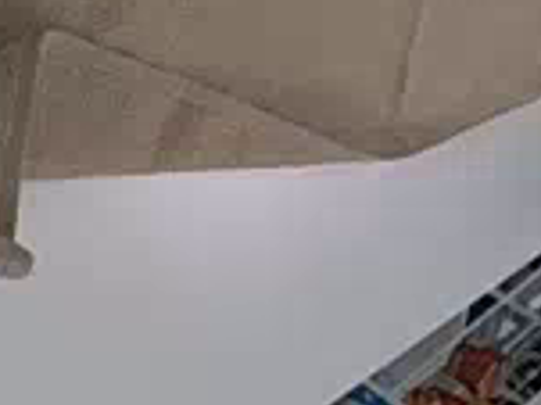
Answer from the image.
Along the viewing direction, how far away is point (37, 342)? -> 38.4 cm.
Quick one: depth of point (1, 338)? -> 36.7 cm.
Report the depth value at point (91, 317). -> 40.3 cm.
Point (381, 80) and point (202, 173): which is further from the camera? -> Point (381, 80).
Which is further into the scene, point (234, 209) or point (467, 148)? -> Point (467, 148).
